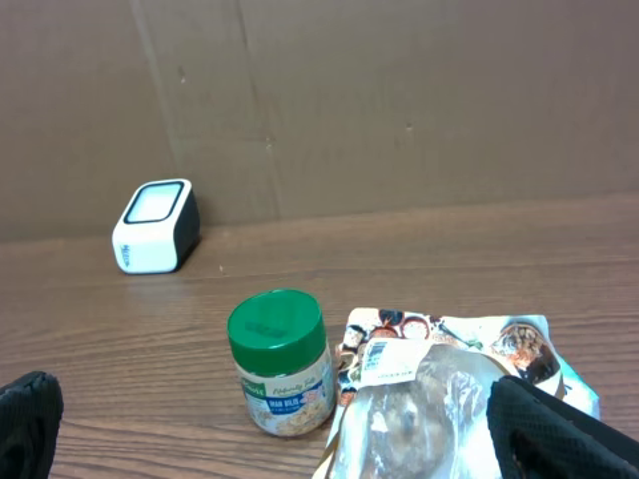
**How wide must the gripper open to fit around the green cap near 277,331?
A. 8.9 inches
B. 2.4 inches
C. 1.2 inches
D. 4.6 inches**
B.

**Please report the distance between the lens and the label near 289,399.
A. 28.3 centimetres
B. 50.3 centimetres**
A.

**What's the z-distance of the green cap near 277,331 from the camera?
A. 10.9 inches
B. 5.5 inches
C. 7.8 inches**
A.

